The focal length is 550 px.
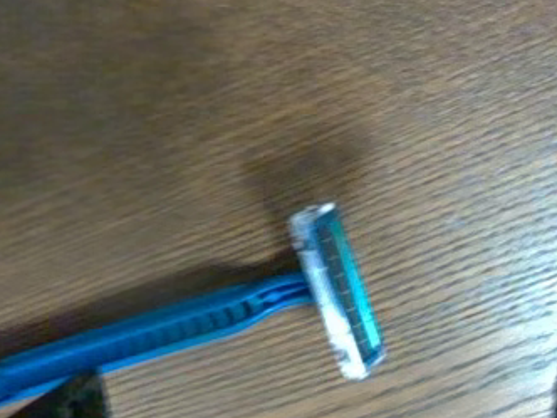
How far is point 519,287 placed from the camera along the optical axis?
0.143 m

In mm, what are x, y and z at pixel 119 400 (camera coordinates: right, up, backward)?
(-46, -55, -161)

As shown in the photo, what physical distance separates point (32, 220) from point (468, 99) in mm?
117

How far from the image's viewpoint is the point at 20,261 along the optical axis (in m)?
0.152

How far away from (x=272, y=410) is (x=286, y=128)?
81 millimetres

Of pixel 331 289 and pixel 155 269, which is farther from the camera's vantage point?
pixel 155 269

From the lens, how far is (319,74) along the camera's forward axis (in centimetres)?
13.3

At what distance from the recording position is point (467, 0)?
0.412 ft

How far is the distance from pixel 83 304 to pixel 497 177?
116mm

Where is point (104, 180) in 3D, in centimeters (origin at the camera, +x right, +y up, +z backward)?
(-4.5, 0.7, -14.4)

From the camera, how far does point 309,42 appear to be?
0.430ft

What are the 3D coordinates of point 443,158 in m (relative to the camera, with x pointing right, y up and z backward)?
(0.042, 0.013, -0.136)

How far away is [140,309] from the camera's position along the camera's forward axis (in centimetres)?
15.3

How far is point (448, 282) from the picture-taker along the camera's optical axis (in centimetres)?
14.4

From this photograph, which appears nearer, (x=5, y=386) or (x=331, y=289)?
(x=331, y=289)

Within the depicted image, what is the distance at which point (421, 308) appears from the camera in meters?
0.147

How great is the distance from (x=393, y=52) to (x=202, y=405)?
11.1 centimetres

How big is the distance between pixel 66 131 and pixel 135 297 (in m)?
0.048

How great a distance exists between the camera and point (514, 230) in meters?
0.139

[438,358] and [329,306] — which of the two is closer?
[329,306]
